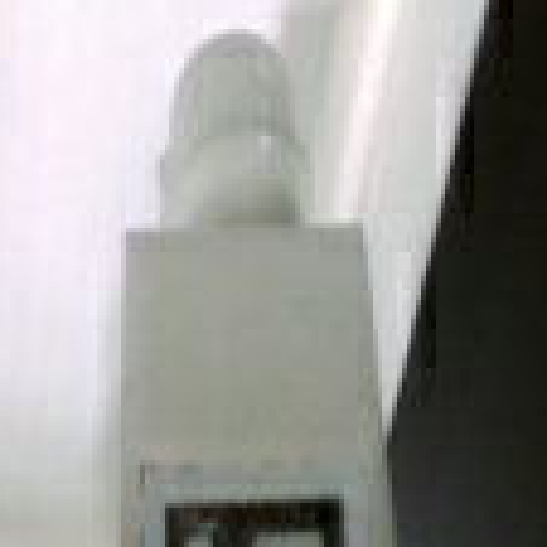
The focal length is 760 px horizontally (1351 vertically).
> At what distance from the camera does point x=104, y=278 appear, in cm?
21.9 cm
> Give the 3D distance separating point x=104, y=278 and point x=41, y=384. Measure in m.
0.027 m
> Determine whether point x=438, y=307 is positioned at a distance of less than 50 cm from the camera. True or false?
true
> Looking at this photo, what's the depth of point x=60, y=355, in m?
0.222 m
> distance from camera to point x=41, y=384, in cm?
22.3 cm
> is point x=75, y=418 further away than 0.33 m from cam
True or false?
false
